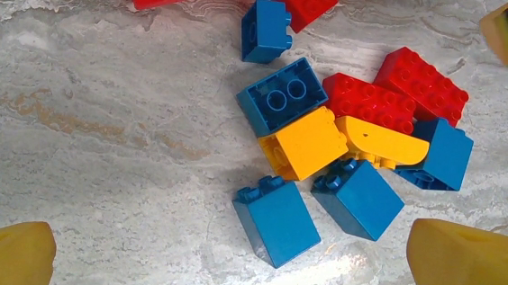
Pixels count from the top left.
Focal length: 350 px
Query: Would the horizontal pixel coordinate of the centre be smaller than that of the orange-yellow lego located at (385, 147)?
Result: yes
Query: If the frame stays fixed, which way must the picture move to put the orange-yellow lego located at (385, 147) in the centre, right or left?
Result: left
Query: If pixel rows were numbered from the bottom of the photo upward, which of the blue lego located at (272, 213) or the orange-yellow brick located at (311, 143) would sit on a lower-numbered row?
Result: the blue lego
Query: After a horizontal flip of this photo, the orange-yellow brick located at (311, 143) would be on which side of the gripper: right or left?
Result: left
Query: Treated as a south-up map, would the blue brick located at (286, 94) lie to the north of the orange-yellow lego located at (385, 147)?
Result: no
